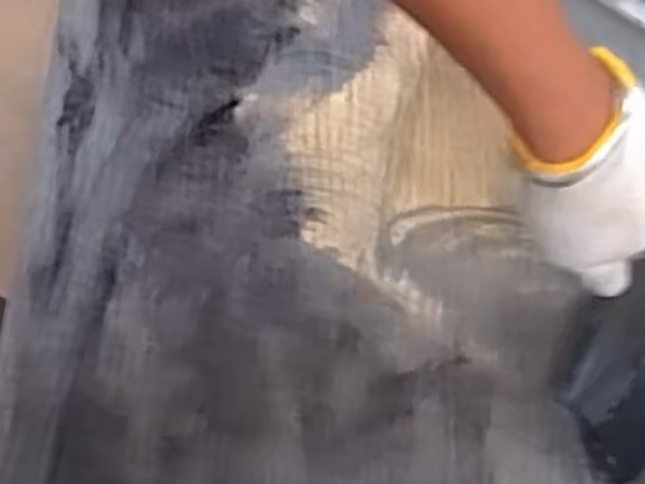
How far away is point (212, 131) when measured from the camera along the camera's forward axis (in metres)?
0.666

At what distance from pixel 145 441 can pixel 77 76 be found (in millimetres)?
261

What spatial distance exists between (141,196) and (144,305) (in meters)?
0.074

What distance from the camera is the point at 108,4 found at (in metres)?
0.705

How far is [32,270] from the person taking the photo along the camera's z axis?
64.2 cm

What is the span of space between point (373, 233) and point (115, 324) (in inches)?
6.89

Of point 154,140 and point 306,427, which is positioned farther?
point 154,140

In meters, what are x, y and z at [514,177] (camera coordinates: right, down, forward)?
(0.132, -0.044, 0.635)

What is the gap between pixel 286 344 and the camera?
614mm

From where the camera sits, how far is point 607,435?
0.555m

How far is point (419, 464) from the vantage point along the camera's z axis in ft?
1.907

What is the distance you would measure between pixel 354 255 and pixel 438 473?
151 millimetres

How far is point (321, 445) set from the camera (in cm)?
59.2

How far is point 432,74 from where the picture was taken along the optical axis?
2.193 ft

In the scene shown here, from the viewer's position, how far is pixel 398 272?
0.623 m

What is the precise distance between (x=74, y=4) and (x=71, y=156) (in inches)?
4.65

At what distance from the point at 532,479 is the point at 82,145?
0.375m

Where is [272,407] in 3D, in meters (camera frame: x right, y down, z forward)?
(-0.029, 0.103, 0.602)

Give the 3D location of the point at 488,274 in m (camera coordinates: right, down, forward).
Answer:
(0.111, 0.021, 0.618)
